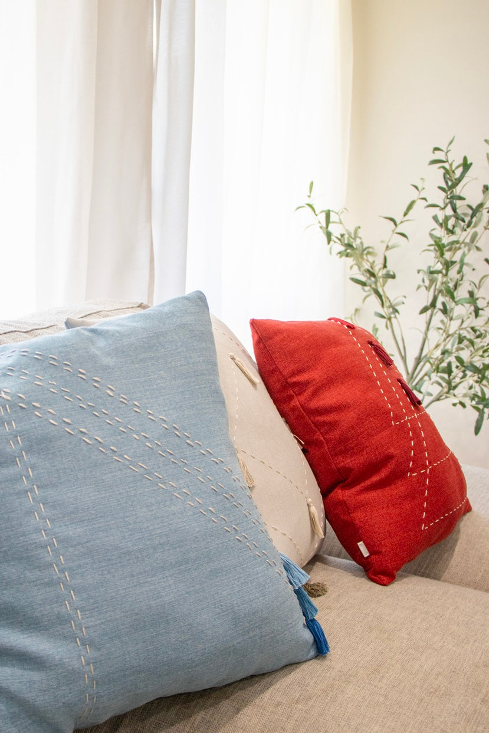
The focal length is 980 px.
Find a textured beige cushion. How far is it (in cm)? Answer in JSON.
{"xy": [265, 450], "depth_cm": 144.0}
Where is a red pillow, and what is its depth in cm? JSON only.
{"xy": [362, 441], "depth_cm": 153.3}
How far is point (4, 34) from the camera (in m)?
1.71
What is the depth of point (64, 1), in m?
1.80
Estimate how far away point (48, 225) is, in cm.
183.5
